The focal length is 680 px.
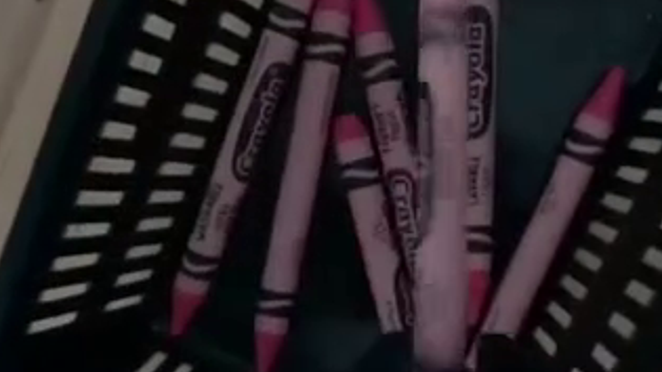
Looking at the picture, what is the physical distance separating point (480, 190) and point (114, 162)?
0.08m

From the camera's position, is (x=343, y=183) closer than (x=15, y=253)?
No

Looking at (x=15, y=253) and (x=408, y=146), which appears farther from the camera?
(x=408, y=146)

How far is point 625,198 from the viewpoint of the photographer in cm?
14.0

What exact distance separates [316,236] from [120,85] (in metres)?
0.06

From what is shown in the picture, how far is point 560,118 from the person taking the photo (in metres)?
0.16

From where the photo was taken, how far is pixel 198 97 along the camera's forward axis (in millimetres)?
154

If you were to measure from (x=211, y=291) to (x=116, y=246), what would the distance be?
0.03 meters

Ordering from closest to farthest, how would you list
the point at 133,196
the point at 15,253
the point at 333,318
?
the point at 15,253 → the point at 133,196 → the point at 333,318

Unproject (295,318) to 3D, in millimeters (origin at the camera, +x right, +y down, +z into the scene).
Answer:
(-9, 33, 170)

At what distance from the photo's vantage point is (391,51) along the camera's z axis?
159 millimetres

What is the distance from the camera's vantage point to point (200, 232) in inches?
6.60

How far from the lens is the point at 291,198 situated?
16.3cm

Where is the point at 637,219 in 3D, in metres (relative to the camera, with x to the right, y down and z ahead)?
(0.061, 0.007, 0.131)

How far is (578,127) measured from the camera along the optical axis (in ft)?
0.50

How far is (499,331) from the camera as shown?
155 millimetres

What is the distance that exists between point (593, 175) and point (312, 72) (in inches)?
2.72

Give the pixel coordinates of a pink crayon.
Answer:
[446,242]
